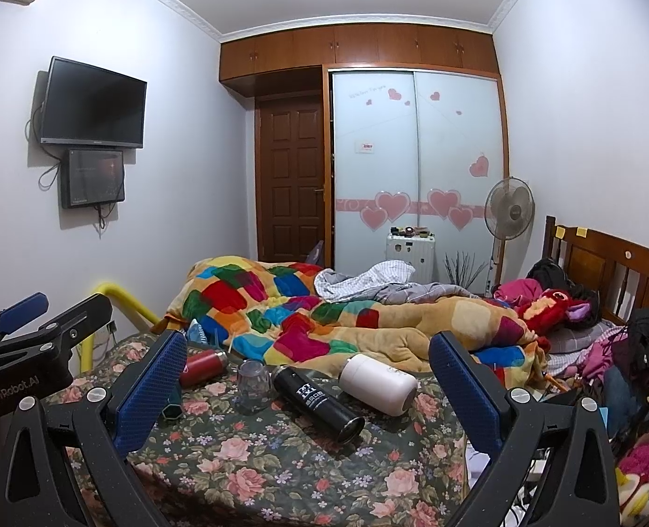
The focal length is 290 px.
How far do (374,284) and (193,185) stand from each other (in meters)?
1.69

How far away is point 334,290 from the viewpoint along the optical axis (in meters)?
1.27

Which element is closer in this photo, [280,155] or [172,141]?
[172,141]

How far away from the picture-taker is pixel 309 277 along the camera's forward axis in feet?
4.47

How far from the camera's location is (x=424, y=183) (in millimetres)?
2183

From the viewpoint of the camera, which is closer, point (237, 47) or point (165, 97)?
point (165, 97)

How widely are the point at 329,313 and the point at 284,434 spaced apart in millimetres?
632

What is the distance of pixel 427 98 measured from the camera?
1986 mm

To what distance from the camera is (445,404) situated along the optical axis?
1.763 ft

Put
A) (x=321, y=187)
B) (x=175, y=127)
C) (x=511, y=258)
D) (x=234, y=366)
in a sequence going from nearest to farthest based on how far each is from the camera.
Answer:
(x=234, y=366) < (x=175, y=127) < (x=511, y=258) < (x=321, y=187)

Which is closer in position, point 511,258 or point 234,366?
point 234,366

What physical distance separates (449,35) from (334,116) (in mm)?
1340

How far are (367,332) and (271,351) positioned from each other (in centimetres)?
31.5

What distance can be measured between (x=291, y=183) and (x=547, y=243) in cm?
247.0

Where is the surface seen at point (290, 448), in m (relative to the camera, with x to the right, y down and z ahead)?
(-0.052, 0.312, 0.412)

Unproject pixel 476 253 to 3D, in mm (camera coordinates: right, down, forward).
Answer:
(1289, -74, 2203)

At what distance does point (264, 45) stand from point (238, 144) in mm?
1094

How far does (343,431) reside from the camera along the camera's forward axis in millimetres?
396

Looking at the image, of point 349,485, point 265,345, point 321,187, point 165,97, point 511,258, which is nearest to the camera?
point 349,485

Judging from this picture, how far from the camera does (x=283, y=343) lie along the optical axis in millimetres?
844

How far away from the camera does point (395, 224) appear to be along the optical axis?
2315 millimetres

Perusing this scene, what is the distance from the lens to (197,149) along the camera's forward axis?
2.08m

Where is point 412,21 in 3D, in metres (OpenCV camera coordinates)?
(0.811, -2.062, 1.746)
